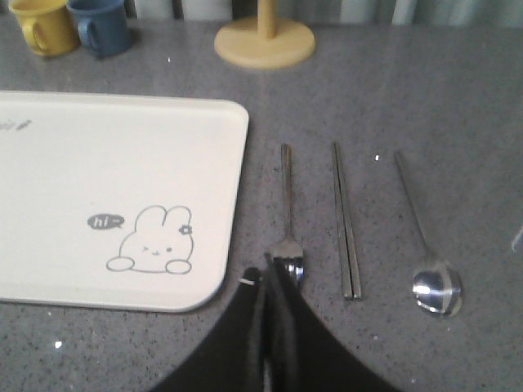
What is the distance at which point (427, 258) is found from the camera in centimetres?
33.1

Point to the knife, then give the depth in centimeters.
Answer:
(344, 220), 35.5 centimeters

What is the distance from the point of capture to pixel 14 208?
0.36 metres

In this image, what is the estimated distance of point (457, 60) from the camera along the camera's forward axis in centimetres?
55.5

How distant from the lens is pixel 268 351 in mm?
95

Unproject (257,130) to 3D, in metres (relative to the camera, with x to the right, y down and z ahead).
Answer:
(-0.002, -0.063, 0.448)

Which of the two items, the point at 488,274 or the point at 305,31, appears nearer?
the point at 488,274

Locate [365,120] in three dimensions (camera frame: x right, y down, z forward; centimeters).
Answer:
(12.1, -7.5, 45.9)

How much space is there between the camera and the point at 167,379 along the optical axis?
6.5 cm

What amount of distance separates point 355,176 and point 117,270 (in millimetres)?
234

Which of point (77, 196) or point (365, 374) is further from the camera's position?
point (77, 196)

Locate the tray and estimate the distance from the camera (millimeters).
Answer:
(123, 162), 409 millimeters

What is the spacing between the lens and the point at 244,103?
1.590 ft

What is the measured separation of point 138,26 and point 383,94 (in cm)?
39.6

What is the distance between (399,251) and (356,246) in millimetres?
35

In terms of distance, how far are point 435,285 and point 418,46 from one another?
400 millimetres

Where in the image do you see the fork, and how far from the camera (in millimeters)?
(287, 213), 363 millimeters

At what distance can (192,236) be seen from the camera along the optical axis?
344mm

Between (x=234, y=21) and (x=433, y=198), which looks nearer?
(x=433, y=198)

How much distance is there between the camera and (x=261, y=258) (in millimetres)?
330
